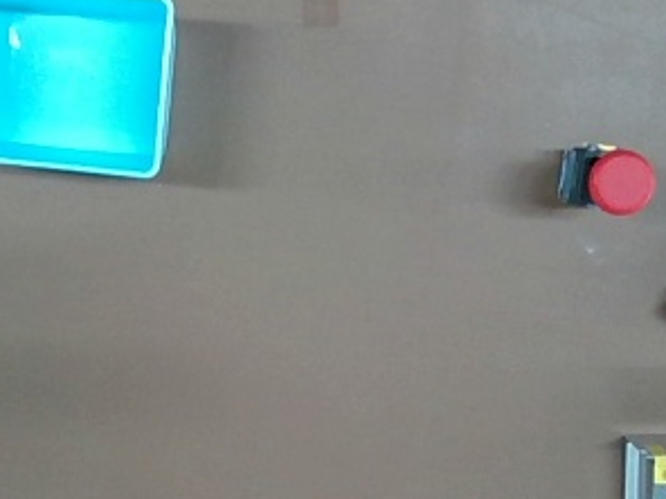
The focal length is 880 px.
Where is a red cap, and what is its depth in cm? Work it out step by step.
Pixel: (624, 176)
Endpoints: (588, 182), (655, 182)
Size in pixels = 655 − 588 = 67 px
Real size ≈ 3.9 cm
Distance = focal length × real size / size in pixels = 880 × 3.9 / 67 = 51.2 cm
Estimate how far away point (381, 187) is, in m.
0.585
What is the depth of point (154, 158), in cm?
51.7
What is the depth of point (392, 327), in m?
0.593
